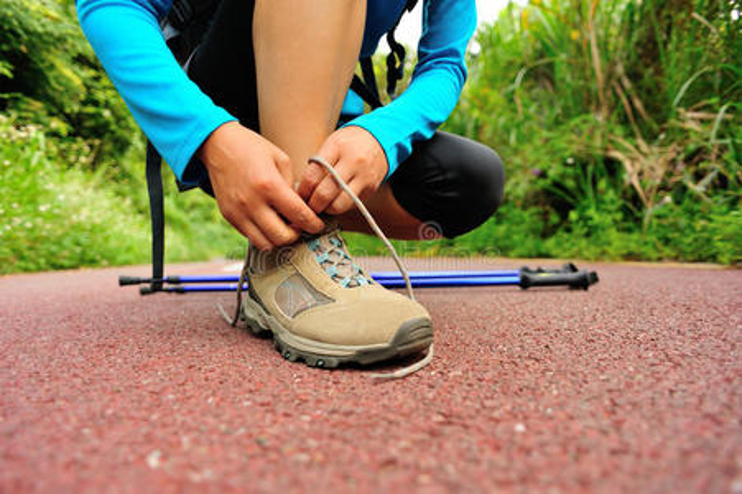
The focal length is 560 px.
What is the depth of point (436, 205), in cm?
77.4
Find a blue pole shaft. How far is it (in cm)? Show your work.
Position in the image: (385, 284)
Opposite edges: (165, 290), (517, 280)
Size in pixels = sqrt((517 - 165)**2 + (290 - 280)**2) = 352 px
Actual size ~ 57.8 cm
Distance = focal length * actual size / size in pixels = 560 * 57.8 / 352 = 92.0 cm
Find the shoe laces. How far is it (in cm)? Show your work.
Position in the image: (344, 264)
Opposite edges: (310, 158), (422, 368)
Size in pixels = sqrt((422 - 310)**2 + (368 - 158)**2) = 238 px
Actual size ~ 24.3 cm
Distance = focal length * actual size / size in pixels = 560 * 24.3 / 238 = 57.2 cm
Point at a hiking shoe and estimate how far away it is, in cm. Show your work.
Position in the image: (329, 305)
Opposite edges: (249, 275), (430, 344)
Size in pixels = sqrt((430 - 249)**2 + (344 - 275)**2) = 194 px
Actual size ~ 18.4 cm
Distance = focal length * actual size / size in pixels = 560 * 18.4 / 194 = 53.1 cm
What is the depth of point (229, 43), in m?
0.67
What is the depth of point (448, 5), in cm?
78.5
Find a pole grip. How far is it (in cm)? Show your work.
Position in the image: (558, 280)
Opposite edges: (520, 280), (596, 279)
Size in pixels = sqrt((596 - 520)**2 + (280 - 279)**2) = 76 px
Actual size ~ 12.5 cm
Distance = focal length * actual size / size in pixels = 560 * 12.5 / 76 = 92.1 cm
